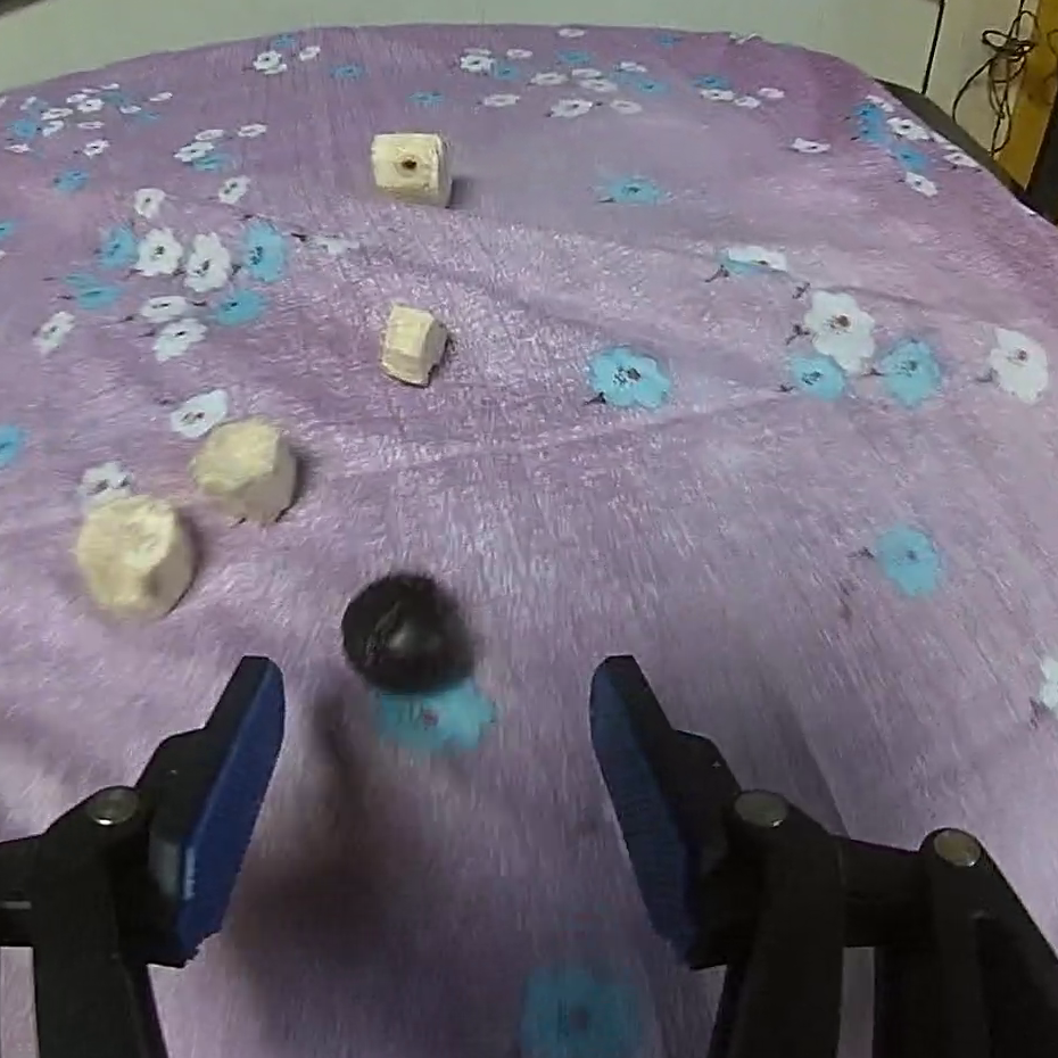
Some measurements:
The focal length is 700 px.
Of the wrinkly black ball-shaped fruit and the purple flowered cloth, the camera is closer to the wrinkly black ball-shaped fruit.
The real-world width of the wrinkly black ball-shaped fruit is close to 2.3 centimeters.
